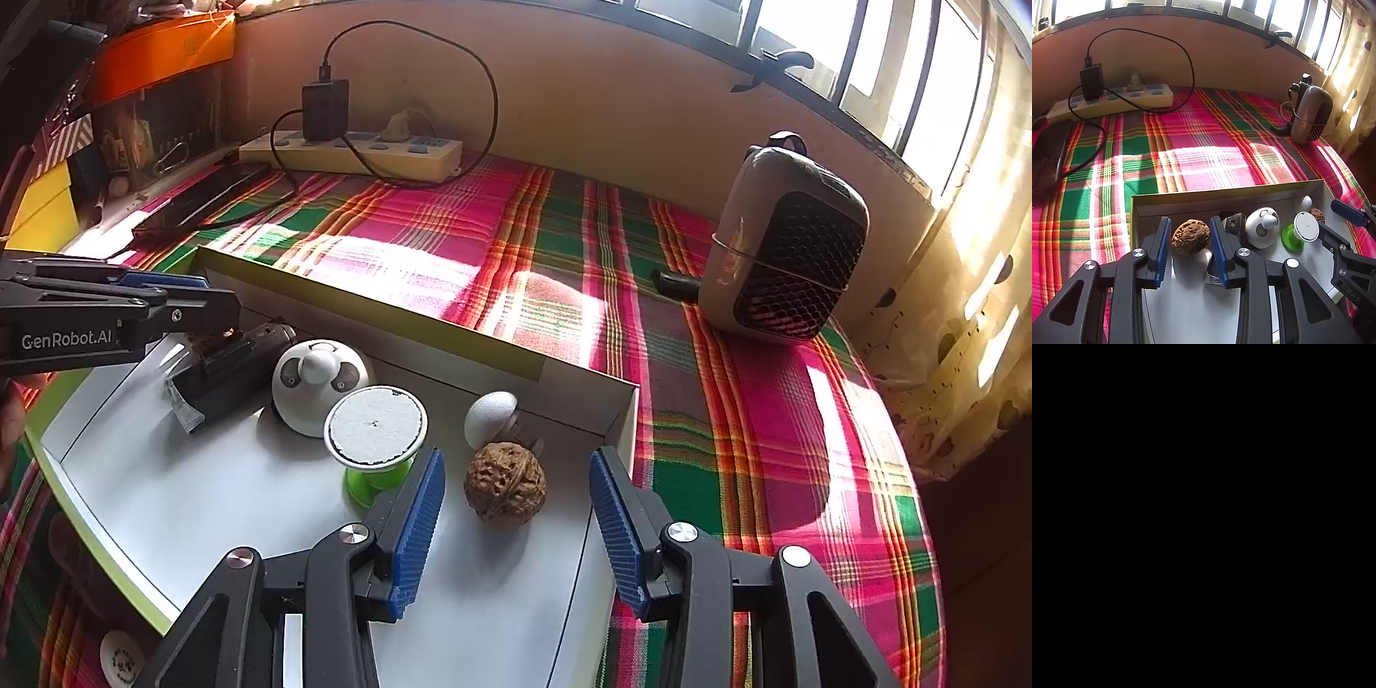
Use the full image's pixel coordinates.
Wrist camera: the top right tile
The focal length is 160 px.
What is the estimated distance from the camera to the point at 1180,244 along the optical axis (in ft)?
0.364

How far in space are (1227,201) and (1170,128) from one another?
0.152m

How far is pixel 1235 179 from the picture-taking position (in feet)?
0.652

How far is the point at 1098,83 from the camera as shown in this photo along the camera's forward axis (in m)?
0.219

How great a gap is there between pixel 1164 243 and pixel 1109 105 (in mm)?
264

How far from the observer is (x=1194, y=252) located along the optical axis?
0.376 ft

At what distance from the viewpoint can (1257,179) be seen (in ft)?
0.681

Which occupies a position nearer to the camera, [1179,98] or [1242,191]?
[1242,191]

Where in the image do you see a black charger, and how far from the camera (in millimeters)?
(1092, 80), 206 millimeters

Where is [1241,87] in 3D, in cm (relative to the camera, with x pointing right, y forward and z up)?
(12.0, 44.5, 26.1)

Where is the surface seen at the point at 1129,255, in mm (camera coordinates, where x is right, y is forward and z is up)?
(-37, 68, -42)

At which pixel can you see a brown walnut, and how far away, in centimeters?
(1190, 237), 11.2 centimeters

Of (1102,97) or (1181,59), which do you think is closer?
(1102,97)

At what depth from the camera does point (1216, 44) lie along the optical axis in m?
0.321

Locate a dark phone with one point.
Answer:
(1044, 159)

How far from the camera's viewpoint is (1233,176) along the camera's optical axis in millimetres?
201

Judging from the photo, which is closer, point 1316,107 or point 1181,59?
point 1316,107

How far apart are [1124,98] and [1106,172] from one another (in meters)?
0.153

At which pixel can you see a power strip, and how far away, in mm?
(1110, 102), 234 mm

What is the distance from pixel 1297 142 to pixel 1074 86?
0.525m

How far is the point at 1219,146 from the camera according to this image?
23.8 cm
